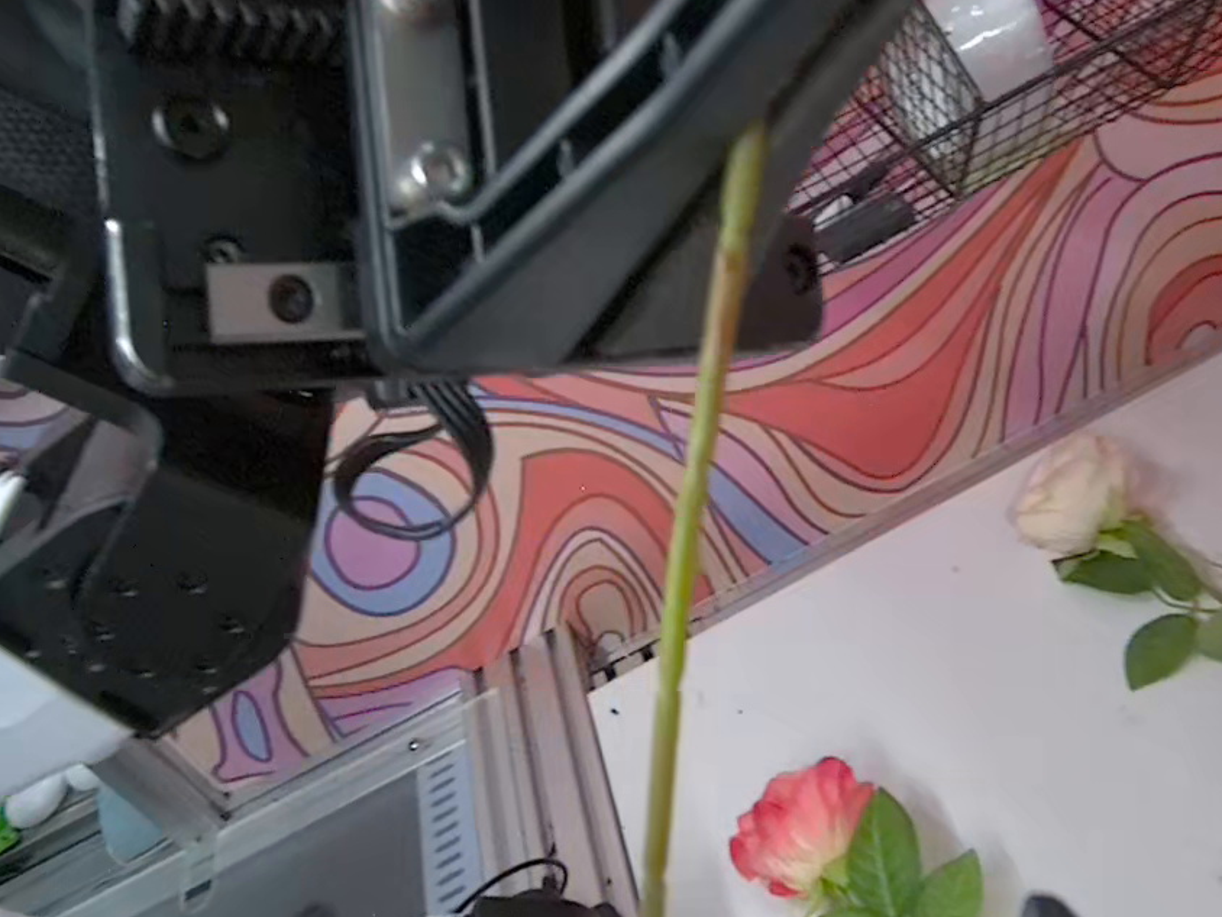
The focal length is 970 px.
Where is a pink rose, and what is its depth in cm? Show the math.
Location: (789, 839)
Endpoints: (755, 882), (849, 766)
Apparent size = sqrt((849 - 755)**2 + (882 - 766)**2) = 149 px
Physical size ~ 7.5 cm
Depth = focal length * physical size / apparent size = 970 * 7.5 / 149 = 48.8 cm
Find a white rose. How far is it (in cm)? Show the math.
Location: (1070, 500)
Endpoints: (1029, 542), (1119, 448)
Apparent size = sqrt((1119 - 1029)**2 + (542 - 448)**2) = 130 px
Physical size ~ 7.5 cm
Depth = focal length * physical size / apparent size = 970 * 7.5 / 130 = 56.0 cm
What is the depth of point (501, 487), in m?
0.650
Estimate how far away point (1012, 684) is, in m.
0.569
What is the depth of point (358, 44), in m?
0.125
